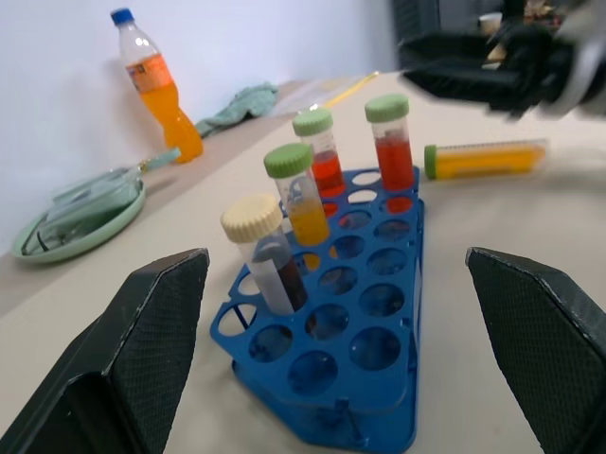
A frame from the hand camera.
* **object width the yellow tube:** 0.033 m
